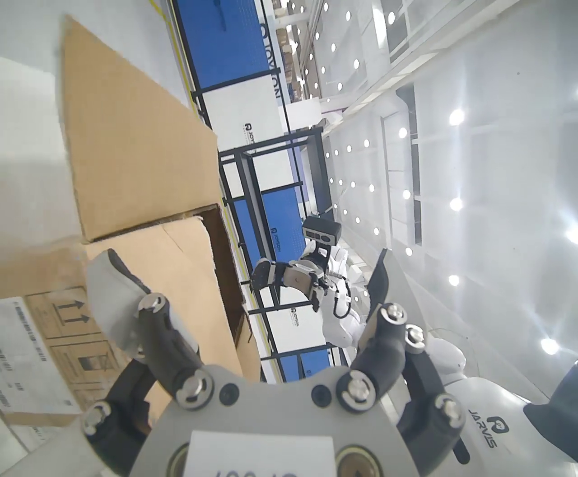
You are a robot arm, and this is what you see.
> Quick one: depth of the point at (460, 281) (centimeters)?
roughly 432.1cm
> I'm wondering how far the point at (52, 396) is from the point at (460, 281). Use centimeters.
roughly 583.1cm
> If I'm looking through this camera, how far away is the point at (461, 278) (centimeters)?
roughly 429.2cm
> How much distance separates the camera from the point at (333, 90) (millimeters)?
roughly 5260mm
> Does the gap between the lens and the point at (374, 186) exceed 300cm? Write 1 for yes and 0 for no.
1
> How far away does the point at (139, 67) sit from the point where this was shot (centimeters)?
roughly 162.1cm
